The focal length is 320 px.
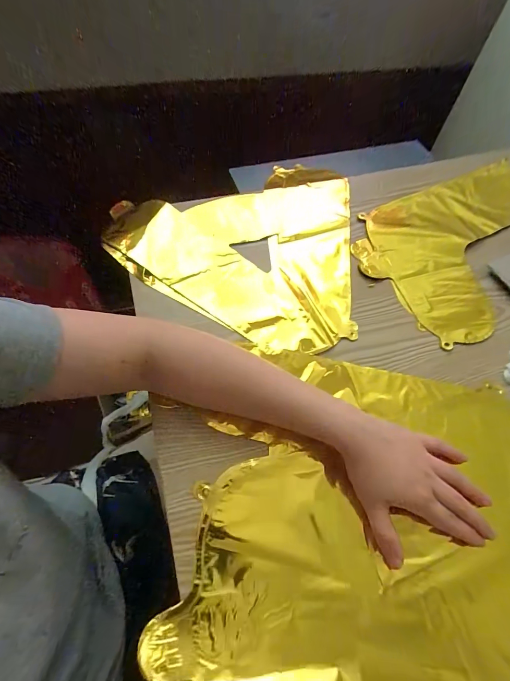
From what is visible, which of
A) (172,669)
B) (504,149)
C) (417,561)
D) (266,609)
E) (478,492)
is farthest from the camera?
(504,149)

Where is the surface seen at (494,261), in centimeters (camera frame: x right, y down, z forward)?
(35.3, -11.6, 47.3)

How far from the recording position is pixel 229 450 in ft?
1.037

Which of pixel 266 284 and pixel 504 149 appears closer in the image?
pixel 266 284

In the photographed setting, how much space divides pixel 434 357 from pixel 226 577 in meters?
0.322

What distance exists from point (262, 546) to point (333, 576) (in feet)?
0.210

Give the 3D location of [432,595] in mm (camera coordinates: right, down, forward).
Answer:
(149, 213, 269)

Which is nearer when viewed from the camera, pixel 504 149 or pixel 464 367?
pixel 464 367

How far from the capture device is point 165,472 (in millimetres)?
303

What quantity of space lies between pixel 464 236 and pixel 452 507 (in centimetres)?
40.3

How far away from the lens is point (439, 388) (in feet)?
1.202

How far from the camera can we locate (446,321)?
41.7 cm

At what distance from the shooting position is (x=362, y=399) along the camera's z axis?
0.354m

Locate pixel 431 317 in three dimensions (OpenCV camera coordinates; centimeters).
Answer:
(23.1, -3.0, 42.1)

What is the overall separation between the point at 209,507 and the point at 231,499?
2.1cm

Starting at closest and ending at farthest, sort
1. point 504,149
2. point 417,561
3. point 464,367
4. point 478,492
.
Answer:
point 417,561 < point 478,492 < point 464,367 < point 504,149

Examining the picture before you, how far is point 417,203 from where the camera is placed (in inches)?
20.73

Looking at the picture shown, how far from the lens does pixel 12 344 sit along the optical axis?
0.726ft

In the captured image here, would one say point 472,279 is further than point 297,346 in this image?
Yes

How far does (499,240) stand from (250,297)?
0.406m

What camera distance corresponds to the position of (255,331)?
1.293 feet

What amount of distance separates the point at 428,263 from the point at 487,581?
0.375 metres

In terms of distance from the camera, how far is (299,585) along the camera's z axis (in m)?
0.265
